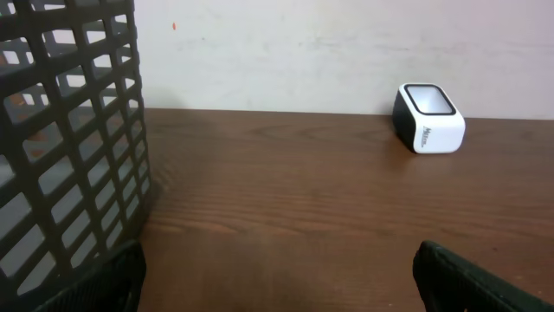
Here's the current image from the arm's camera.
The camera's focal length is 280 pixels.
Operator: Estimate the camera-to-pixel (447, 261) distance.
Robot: About 8 cm.
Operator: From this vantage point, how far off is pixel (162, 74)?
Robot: About 57 cm.
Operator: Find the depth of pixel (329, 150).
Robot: About 48 cm.
